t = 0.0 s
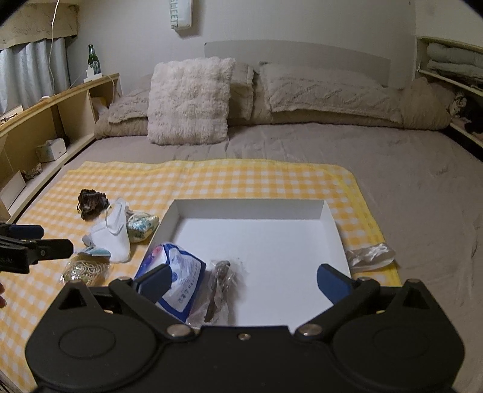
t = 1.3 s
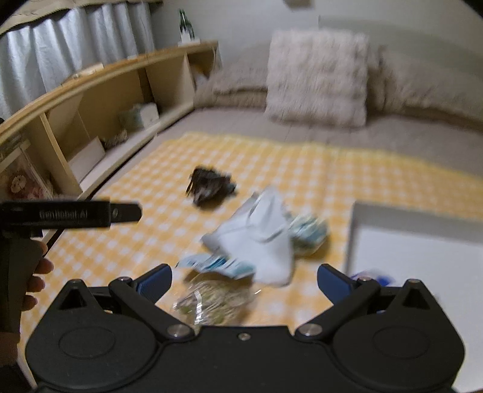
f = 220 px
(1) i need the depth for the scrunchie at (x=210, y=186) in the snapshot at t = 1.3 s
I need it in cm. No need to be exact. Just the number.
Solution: 42
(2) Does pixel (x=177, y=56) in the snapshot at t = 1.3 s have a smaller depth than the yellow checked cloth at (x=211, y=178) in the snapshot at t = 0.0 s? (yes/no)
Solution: no
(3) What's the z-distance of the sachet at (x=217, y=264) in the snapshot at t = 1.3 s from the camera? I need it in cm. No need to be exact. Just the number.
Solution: 29
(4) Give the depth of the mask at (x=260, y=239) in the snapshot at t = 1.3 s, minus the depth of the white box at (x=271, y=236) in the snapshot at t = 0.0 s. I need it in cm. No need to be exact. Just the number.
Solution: -10
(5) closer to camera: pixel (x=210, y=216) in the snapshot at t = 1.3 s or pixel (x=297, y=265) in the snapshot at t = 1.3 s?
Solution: pixel (x=297, y=265) in the snapshot at t = 1.3 s
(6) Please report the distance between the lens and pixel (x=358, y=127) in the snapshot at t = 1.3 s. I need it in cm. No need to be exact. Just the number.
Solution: 61
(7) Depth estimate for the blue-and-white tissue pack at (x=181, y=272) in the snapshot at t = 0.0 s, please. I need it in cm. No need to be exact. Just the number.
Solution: 30
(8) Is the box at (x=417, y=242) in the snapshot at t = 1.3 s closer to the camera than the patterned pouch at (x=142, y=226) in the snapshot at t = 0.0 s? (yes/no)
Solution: yes
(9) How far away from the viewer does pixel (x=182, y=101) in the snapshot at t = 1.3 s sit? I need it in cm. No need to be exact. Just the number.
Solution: 95
